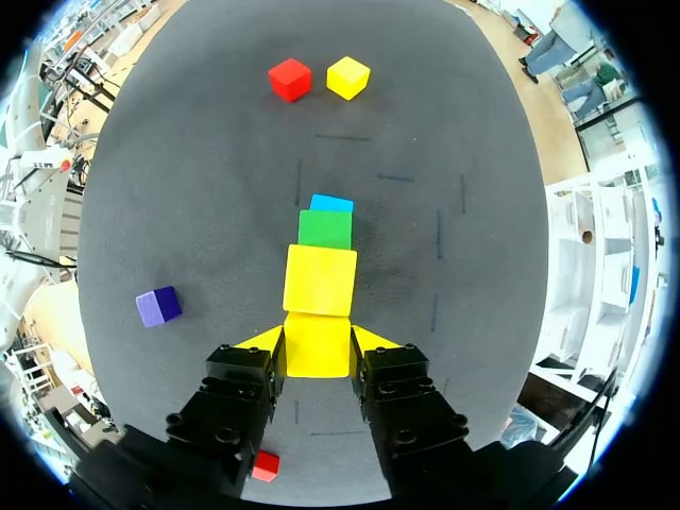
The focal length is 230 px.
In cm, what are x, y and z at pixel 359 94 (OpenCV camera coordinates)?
(3.4, -15.9, 19.0)

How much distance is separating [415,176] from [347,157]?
0.214 feet

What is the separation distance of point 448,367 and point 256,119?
0.318 meters

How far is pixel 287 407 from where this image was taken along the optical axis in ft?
0.589

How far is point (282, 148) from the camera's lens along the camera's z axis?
18.6cm

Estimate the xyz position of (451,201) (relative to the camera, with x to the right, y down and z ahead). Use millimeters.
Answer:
(120, -45, 190)

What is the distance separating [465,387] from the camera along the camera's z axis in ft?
0.613

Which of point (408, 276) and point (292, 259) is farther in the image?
point (408, 276)

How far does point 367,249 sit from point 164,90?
0.325 meters

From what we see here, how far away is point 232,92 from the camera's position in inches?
7.28

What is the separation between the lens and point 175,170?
0.181 meters

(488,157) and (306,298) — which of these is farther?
(488,157)

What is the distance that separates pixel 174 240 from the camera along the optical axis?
179 millimetres

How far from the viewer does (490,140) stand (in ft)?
0.639

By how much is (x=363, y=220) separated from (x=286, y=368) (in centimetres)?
13.3

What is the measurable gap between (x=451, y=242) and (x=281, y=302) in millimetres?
164

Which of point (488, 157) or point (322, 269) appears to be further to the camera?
point (488, 157)

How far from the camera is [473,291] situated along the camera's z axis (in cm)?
18.9

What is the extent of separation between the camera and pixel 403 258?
18.7 cm

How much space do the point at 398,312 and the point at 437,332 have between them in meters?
0.049

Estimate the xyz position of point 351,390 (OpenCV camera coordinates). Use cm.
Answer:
(2.3, 13.6, 18.3)
